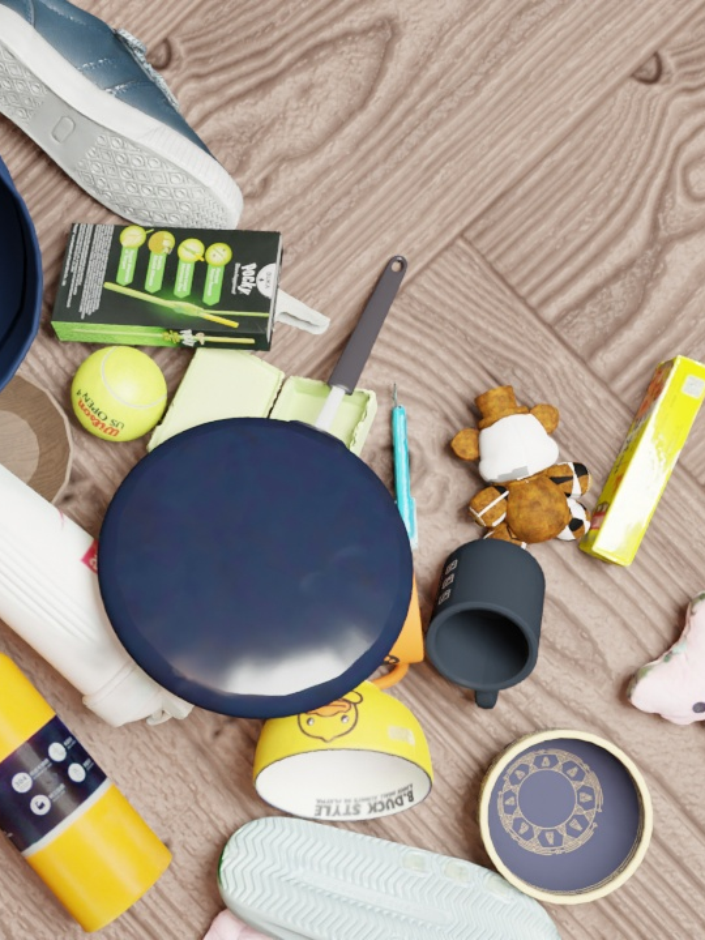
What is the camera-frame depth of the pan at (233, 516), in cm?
77.8
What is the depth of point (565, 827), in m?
0.78
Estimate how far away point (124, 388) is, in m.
0.79
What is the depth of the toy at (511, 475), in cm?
82.4
